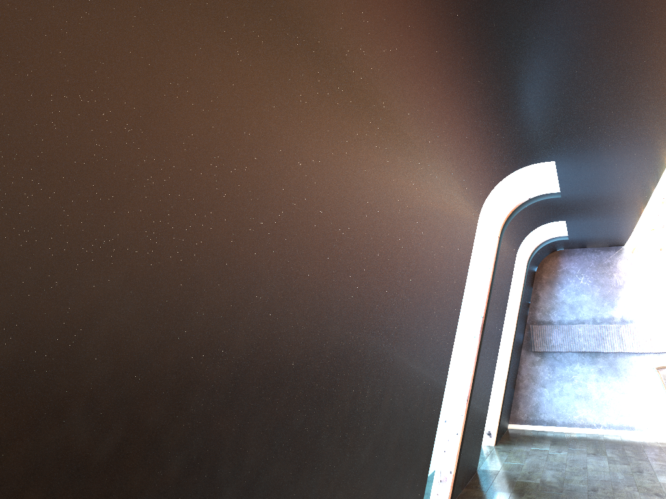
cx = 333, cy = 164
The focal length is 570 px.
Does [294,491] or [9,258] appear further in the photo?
[294,491]

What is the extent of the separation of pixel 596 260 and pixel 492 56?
8.51m

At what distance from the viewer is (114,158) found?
3.95 ft

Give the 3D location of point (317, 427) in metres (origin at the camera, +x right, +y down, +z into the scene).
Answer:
(-0.07, 1.10, 2.37)

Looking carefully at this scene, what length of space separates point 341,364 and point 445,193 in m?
1.54

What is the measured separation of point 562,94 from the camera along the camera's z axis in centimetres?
338

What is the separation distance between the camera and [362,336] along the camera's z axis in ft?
8.87

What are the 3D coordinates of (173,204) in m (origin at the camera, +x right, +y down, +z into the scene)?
(-0.39, 0.10, 1.39)

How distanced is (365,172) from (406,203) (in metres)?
0.65

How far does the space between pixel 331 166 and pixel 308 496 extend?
4.65 ft

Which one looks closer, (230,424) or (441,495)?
(230,424)

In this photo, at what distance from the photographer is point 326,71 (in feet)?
6.56

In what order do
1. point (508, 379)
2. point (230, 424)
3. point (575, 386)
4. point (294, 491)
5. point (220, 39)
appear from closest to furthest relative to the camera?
point (220, 39)
point (230, 424)
point (294, 491)
point (508, 379)
point (575, 386)

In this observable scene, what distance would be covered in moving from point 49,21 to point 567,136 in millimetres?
3782

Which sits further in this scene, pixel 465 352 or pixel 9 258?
pixel 465 352

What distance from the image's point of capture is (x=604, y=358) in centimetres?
969

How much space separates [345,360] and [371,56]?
4.41 feet

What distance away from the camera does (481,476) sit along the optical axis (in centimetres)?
680

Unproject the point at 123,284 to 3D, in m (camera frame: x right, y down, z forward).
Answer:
(-0.47, 0.27, 1.28)

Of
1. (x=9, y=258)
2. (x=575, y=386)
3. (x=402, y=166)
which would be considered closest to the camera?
(x=9, y=258)

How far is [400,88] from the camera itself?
2609 millimetres

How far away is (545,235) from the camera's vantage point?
899 cm

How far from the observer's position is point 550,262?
10399 mm
